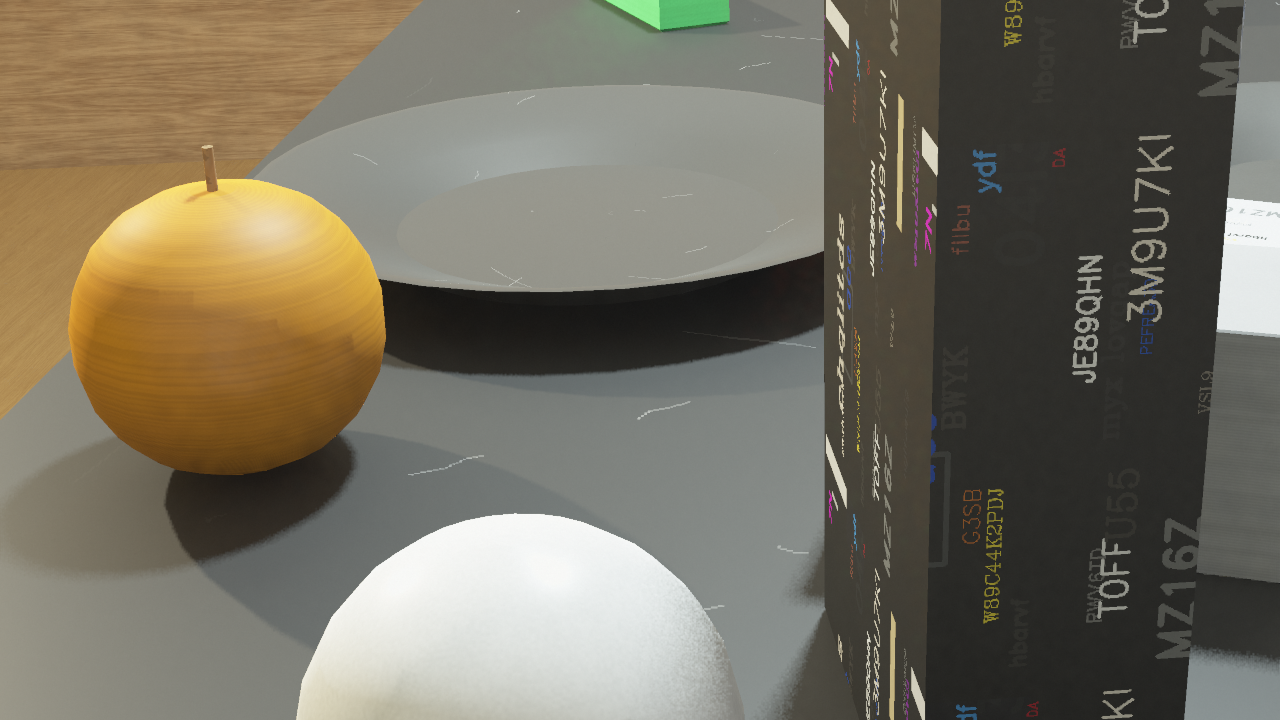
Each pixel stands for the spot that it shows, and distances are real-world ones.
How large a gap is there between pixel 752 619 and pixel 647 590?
0.113m

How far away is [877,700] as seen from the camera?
0.328 metres

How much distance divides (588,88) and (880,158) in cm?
40.4

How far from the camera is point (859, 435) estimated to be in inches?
13.02

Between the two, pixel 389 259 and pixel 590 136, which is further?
pixel 590 136

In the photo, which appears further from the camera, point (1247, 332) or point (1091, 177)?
point (1247, 332)

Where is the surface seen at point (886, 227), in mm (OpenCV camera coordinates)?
(37, -20, 293)

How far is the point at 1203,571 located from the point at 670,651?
0.165m

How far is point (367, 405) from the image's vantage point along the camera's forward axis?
1.606ft

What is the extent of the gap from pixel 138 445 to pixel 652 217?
213 mm

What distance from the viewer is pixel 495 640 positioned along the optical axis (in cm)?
26.3

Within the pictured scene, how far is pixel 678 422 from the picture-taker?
47.3 centimetres

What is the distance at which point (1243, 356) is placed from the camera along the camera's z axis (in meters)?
0.375

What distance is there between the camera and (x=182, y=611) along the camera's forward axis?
0.397m

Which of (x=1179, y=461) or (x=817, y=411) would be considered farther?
(x=817, y=411)

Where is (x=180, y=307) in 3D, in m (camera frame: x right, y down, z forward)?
(-0.098, -0.011, 0.417)

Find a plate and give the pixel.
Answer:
(574, 190)

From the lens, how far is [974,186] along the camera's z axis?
25.4cm
